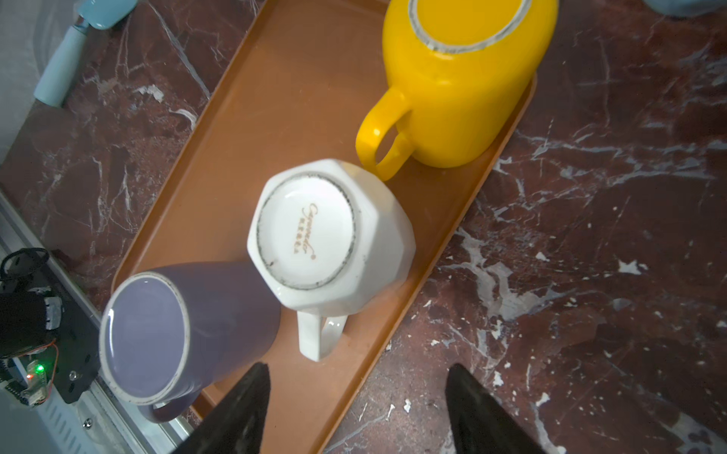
Is a leftward move in the image the correct choice for getting from the grey mug at 190,320 to the white faceted mug at 331,246?
no
Splitting the image down the middle and listing items per half, on which half's list, left or right, does the grey mug at 190,320 not appear?
right
If this photo were flipped upside down, would the grey mug at 190,320 appear below the white faceted mug at 331,246?
no
